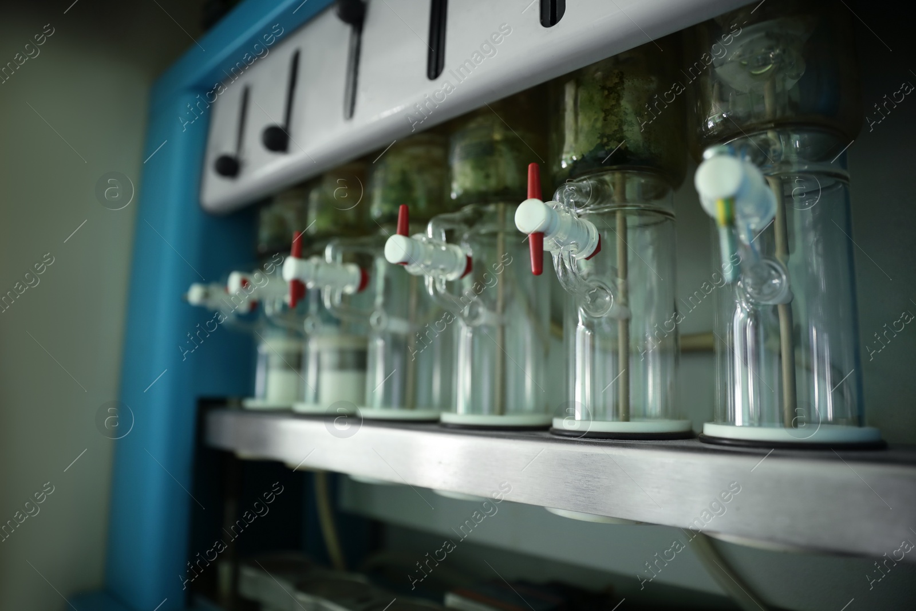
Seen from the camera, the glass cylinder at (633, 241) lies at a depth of thirty-seven centimetres.
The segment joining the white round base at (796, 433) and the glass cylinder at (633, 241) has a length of twelve centimetres.
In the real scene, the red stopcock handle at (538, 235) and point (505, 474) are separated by eleven centimetres, point to point.
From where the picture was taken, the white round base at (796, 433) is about twenty-eight centimetres away.
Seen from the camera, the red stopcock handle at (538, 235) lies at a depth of thirty-two centimetres.
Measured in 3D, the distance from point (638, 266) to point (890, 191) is thirteen centimetres.
